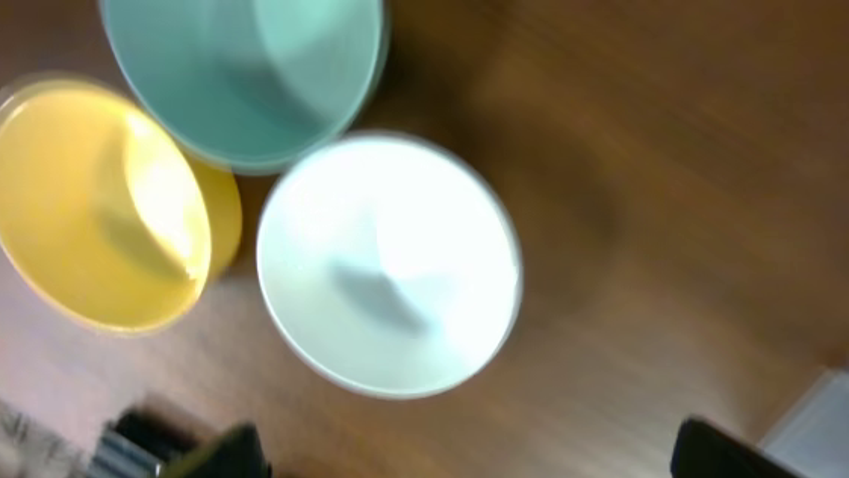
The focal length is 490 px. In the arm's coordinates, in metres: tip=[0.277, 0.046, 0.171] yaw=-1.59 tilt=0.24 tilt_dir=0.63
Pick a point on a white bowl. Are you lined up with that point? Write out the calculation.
White bowl: at (388, 257)
Going straight down, the gripper lands at: (517, 273)
Error right in the picture ≈ -0.074 m
Error up in the picture ≈ -0.005 m (as if seen from straight overhead; perspective puts the point's pixel above the landing spot)
Picture right, in the arm's axes = (cos(yaw), sin(yaw)) = (cos(-1.59), sin(-1.59)) = (-0.019, -1.000)
Picture up, in the arm's axes = (-sin(yaw), cos(yaw)) = (1.000, -0.019)
Move = error right * picture right + error up * picture up = -0.074 * (-0.019, -1.000) + (-0.005) * (1.000, -0.019) = (-0.004, 0.074) m
Goal = tip + move = (0.277, 0.046) + (-0.004, 0.074) = (0.273, 0.120) m
Length of the move = sqrt((-0.004)^2 + 0.074^2) = 0.074 m
Lined up (within 0.02 m)? 0.074 >= 0.02, so no
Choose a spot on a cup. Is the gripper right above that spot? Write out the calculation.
Cup: at (115, 214)
Going straight down, the gripper lands at: (517, 273)
Error right in the picture ≈ -0.244 m
Error up in the picture ≈ 0.014 m
Picture right, in the arm's axes = (cos(yaw), sin(yaw)) = (cos(-1.59), sin(-1.59)) = (-0.019, -1.000)
Picture up, in the arm's axes = (-sin(yaw), cos(yaw)) = (1.000, -0.019)
Move = error right * picture right + error up * picture up = -0.244 * (-0.019, -1.000) + 0.014 * (1.000, -0.019) = (0.019, 0.244) m
Goal = tip + move = (0.277, 0.046) + (0.019, 0.244) = (0.296, 0.290) m
Length of the move = sqrt(0.019^2 + 0.244^2) = 0.245 m
Lined up (within 0.02 m)? 0.245 >= 0.02, so no
